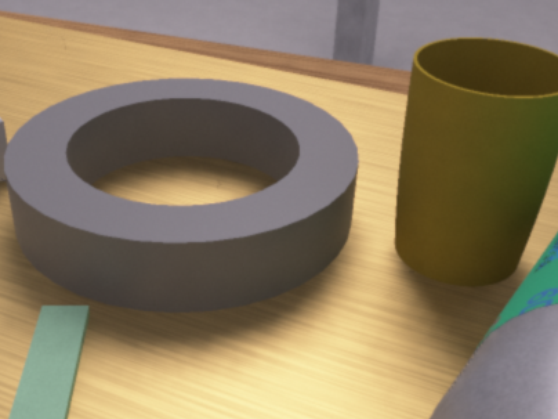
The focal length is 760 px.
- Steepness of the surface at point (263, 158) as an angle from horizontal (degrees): 90
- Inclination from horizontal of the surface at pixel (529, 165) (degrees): 88
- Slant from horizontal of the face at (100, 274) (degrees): 90
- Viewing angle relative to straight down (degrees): 58
